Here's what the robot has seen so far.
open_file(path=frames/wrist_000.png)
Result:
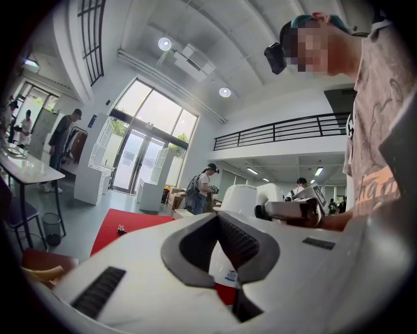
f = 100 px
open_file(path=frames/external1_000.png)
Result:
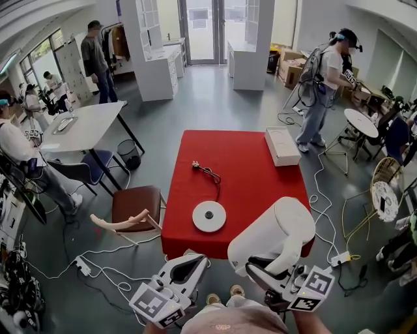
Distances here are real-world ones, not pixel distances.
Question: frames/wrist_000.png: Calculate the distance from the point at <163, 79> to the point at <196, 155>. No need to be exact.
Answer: 3.4 m

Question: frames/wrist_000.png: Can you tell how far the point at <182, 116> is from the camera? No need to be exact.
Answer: 4.0 m

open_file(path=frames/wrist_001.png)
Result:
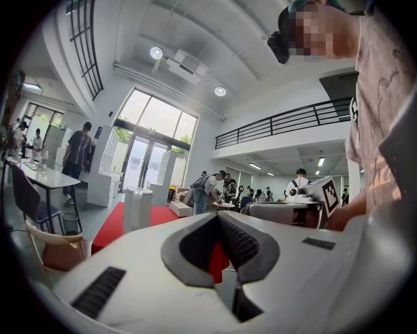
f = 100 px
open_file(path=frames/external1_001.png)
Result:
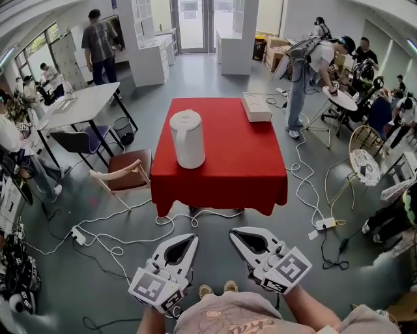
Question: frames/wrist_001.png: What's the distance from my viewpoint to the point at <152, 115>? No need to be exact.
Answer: 3.5 m

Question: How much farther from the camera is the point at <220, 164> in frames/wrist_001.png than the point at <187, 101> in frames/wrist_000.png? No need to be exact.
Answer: 1.4 m

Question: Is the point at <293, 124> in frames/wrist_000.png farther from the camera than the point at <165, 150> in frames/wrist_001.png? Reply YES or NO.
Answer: NO

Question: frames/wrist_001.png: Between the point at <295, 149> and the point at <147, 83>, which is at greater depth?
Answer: The point at <147, 83>

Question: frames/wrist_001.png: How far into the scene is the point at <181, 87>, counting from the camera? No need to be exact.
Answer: 3.6 m

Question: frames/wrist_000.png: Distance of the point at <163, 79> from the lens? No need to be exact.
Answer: 2.8 m

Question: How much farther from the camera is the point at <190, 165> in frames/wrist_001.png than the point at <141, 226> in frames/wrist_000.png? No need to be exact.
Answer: 3.7 m

